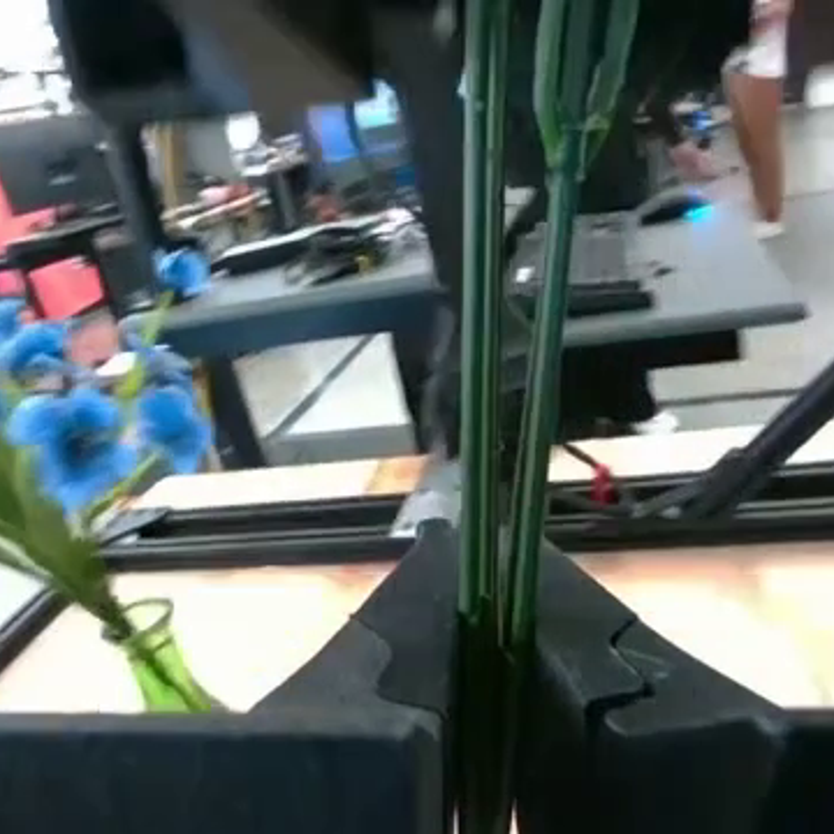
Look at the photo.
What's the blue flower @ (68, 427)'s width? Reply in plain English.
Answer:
Edge to edge, the blue flower @ (68, 427) spans 26 mm.
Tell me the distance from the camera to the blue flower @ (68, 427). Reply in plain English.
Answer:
Measured from the camera, the blue flower @ (68, 427) is 207 mm away.
